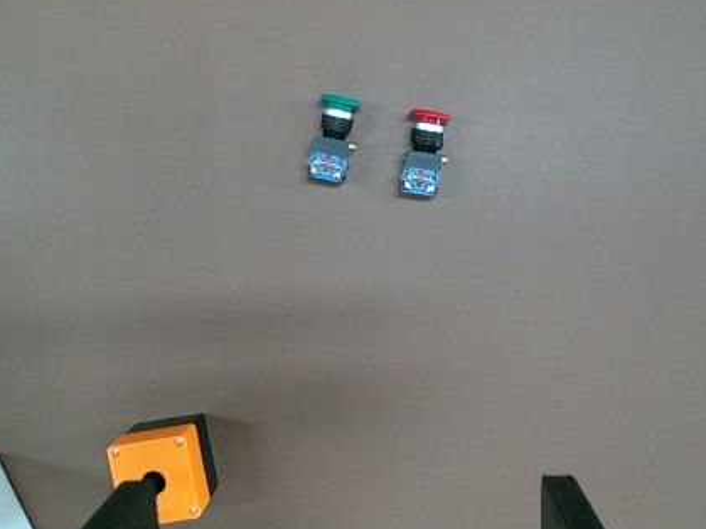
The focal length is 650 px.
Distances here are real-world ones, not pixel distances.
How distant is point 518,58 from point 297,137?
8.66 inches

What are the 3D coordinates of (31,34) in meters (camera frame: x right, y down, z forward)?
(-0.303, -0.217, 0.626)

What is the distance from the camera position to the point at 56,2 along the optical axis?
0.621 m

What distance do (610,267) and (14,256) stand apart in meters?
0.578

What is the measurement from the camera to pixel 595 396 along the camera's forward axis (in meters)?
0.628

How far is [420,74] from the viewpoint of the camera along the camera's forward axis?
60.5 centimetres

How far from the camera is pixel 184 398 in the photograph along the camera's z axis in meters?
0.657

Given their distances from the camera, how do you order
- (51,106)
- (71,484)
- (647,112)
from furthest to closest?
(71,484) → (51,106) → (647,112)

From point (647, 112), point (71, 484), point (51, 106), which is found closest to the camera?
point (647, 112)

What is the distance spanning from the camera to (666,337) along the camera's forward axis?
0.616 m

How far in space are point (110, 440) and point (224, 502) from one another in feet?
0.427

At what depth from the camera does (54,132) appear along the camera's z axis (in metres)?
0.635

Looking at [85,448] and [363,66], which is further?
[85,448]

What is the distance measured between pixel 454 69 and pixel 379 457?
383 millimetres

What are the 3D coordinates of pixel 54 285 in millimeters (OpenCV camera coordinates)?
(-290, 20, 652)

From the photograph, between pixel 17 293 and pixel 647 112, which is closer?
pixel 647 112

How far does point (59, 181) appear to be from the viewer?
640mm

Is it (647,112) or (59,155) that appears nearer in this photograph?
(647,112)

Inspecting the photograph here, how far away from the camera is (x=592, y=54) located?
1.938ft

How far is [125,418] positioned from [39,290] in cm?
15.1

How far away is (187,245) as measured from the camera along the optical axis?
63.9 centimetres

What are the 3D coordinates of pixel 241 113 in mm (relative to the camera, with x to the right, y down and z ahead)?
(-104, -143, 621)

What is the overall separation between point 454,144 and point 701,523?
454 millimetres
